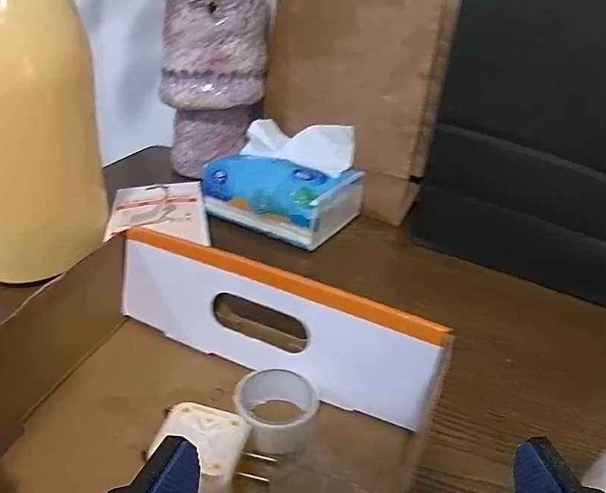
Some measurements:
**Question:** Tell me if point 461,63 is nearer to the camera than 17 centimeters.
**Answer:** no

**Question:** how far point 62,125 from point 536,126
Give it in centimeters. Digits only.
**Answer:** 39.1

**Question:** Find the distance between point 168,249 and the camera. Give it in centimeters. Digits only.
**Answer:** 28.5

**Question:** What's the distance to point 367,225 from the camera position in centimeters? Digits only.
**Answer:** 47.6

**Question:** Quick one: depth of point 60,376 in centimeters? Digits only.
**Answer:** 26.2

